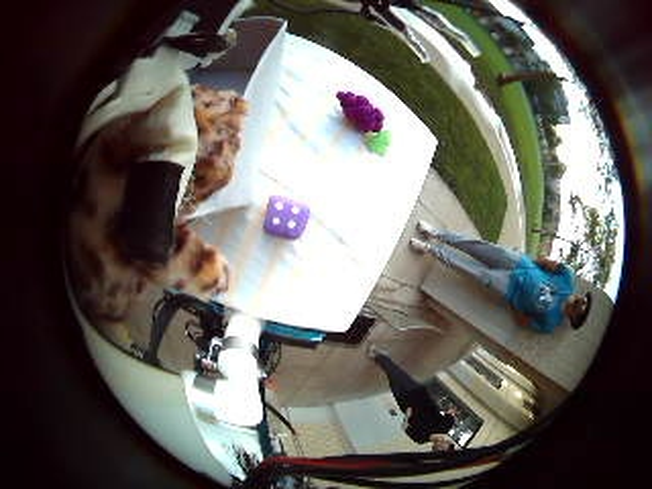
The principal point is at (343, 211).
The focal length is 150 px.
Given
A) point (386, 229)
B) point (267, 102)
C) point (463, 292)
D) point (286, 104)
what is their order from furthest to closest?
point (463, 292) → point (386, 229) → point (286, 104) → point (267, 102)

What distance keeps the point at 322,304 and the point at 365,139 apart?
0.443 meters

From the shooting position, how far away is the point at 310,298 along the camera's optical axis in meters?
0.369

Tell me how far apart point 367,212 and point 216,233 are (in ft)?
1.162

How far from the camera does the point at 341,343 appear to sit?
800 millimetres

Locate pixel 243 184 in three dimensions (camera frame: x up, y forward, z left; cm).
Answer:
(6.3, 21.4, 15.3)

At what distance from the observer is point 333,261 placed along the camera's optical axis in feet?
1.222

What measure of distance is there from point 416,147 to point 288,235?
0.435 metres

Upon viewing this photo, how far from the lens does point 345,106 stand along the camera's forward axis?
28.5 cm

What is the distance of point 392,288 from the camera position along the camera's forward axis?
1.458m

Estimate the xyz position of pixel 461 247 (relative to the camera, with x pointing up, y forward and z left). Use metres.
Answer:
(-0.209, 1.135, -1.089)

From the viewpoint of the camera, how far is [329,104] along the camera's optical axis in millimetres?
303

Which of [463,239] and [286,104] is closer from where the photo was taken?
[286,104]

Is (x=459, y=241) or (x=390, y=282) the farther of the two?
(x=390, y=282)

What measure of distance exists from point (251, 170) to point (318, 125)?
0.592 feet

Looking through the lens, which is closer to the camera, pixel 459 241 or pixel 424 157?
pixel 424 157

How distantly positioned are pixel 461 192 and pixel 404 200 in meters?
1.807

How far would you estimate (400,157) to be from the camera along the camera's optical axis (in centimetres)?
39.0

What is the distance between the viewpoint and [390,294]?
146.8cm

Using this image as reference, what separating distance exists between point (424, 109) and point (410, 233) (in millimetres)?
1325

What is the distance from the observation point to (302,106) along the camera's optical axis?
0.285m

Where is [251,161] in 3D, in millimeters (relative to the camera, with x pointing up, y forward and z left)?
(107, 229, 152)

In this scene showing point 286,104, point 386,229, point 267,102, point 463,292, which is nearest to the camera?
point 267,102
